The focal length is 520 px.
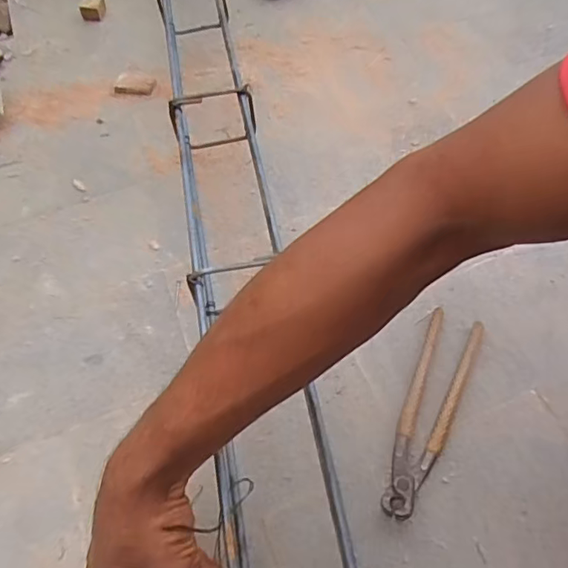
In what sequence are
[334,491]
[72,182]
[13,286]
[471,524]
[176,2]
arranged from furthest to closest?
[176,2] > [72,182] > [13,286] > [471,524] > [334,491]

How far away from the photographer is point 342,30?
870mm

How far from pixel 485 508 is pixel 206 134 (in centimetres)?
59.8

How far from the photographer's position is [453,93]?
2.596 ft

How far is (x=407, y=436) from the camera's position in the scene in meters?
0.508

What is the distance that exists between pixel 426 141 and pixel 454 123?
0.236ft

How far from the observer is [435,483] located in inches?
19.63

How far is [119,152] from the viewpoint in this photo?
29.88 inches

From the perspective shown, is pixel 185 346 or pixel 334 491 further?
pixel 185 346

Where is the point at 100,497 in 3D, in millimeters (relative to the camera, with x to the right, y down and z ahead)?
(-113, 132, 343)

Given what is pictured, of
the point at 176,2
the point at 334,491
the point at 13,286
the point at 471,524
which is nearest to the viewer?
the point at 334,491

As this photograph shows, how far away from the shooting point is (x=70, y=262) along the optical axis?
66.5 centimetres

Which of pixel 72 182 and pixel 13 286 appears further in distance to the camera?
pixel 72 182

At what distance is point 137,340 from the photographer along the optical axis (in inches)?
23.63

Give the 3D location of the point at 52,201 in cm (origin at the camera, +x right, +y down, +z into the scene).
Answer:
(-31.1, -11.2, 71.7)

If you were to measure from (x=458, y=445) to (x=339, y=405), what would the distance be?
4.76 inches

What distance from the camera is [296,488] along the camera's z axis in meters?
0.509

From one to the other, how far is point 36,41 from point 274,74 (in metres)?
0.439

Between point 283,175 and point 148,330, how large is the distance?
0.276 metres

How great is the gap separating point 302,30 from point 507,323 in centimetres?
60.6

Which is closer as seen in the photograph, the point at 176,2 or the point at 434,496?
the point at 434,496

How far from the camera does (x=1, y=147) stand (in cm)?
77.9

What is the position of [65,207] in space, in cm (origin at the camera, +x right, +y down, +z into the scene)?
(-29.0, -10.3, 71.0)
